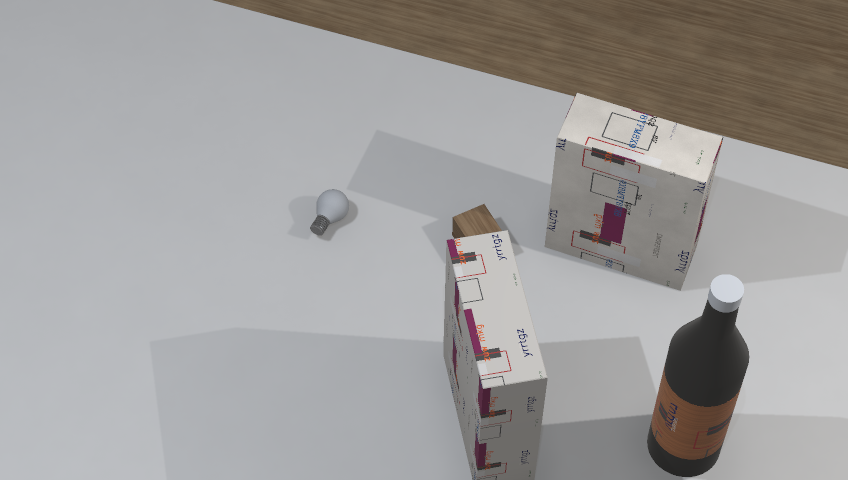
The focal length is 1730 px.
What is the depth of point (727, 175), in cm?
198.6
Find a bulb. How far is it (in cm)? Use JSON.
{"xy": [329, 210], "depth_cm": 191.9}
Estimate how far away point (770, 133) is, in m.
3.15
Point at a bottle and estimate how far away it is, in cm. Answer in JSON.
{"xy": [700, 385], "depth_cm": 161.7}
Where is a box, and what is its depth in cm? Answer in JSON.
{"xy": [630, 190], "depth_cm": 178.6}
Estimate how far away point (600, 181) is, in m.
1.79
